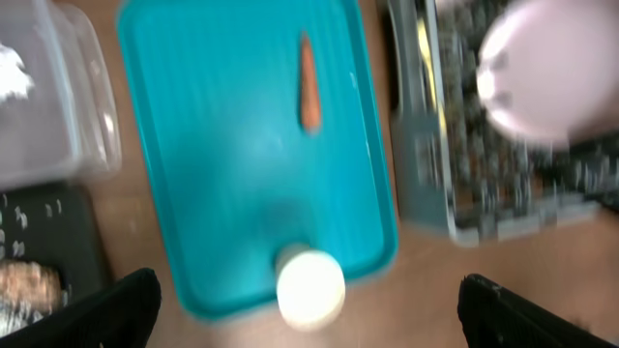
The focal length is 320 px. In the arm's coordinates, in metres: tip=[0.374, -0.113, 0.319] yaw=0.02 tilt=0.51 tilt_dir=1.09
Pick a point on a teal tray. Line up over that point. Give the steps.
Teal tray: pixel (263, 188)
Spot straight below the gripper: (244, 196)
Error right in the picture ≈ 0.024 m
Error up in the picture ≈ 0.012 m
Picture right, in the arm's axes = (cos(yaw), sin(yaw)) = (cos(0.02), sin(0.02)) = (1.000, 0.020)
Picture up, in the arm's axes = (-sin(yaw), cos(yaw)) = (-0.020, 1.000)
Move = error right × picture right + error up × picture up = 0.024 × (1.000, 0.020) + 0.012 × (-0.020, 1.000) = (0.024, 0.012) m
New position = tip + move = (0.374, -0.113) + (0.024, 0.012) = (0.398, -0.101) m
Distance to move = √(0.024² + 0.012²) = 0.027 m
Already lined up (within 0.02 m)? 0.027 ≥ 0.02, so no
